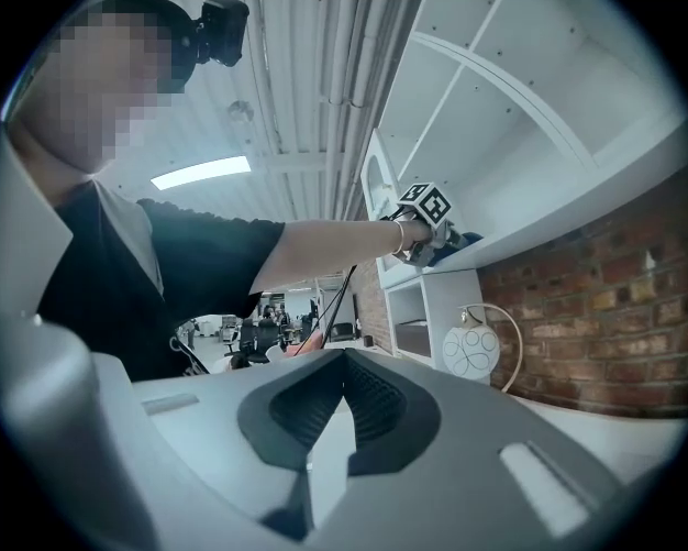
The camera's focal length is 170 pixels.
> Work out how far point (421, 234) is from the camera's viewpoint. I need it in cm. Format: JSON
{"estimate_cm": 30.1}
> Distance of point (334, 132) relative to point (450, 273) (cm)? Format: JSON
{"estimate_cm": 135.4}
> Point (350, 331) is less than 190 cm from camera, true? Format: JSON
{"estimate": false}
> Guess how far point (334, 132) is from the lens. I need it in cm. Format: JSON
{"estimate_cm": 107.8}
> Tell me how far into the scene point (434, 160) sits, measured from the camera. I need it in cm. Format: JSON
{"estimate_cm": 40.1}
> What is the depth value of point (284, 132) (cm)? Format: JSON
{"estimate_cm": 134.9}
